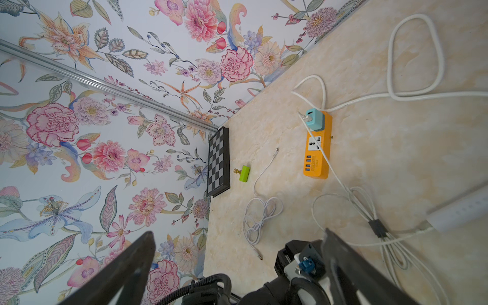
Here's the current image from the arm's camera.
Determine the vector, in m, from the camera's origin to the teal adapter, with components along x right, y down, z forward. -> 0.183, -0.048, 0.401
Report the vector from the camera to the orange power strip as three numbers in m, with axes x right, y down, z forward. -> 0.187, 0.046, 0.409
